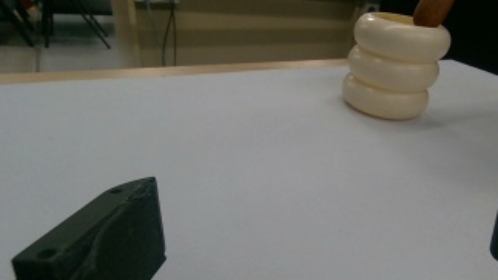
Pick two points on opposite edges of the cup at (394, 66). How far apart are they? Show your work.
True size ≈ 9.9 cm
Edge pixels: (348, 55), (437, 77)
Apparent size = √((437 - 348)² + (77 - 55)²) = 92 px
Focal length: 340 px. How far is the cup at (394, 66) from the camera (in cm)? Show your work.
Depth = focal length × true size / apparent size = 340 × 9.9 / 92 = 36.6 cm
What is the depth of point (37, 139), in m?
0.255
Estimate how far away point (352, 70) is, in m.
0.379
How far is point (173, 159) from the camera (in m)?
0.257
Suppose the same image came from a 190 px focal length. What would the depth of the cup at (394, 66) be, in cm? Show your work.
Depth = focal length × true size / apparent size = 190 × 9.9 / 92 = 20.4 cm
